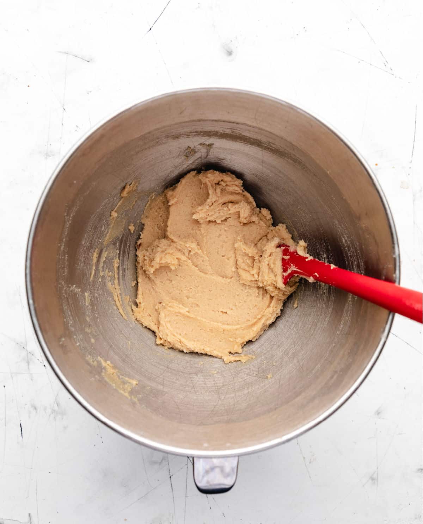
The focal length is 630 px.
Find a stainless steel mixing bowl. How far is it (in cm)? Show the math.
Position in the image: (284, 350)
Opposite edges: (199, 482), (240, 92)
Size in pixels = sqrt((240 - 199)**2 + (482 - 92)**2) = 392 px
Actual size ~ 24.4 cm
Depth = focal length * actual size / size in pixels = 630 * 24.4 / 392 = 39.2 cm
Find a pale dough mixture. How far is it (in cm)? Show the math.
Position in the image: (210, 267)
Opposite edges: (207, 170), (215, 356)
Size in pixels = sqrt((215 - 207)**2 + (356 - 170)**2) = 186 px
Actual size ~ 12.9 cm
Depth = focal length * actual size / size in pixels = 630 * 12.9 / 186 = 43.7 cm
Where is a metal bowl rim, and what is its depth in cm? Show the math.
Position in the image: (180, 449)
Opposite edges: (120, 430), (314, 113)
Size in pixels = sqrt((314 - 120)**2 + (430 - 113)**2) = 372 px
Actual size ~ 20.9 cm
Depth = focal length * actual size / size in pixels = 630 * 20.9 / 372 = 35.4 cm
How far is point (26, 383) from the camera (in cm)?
44.3
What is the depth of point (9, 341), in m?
0.442
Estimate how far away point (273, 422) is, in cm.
37.9
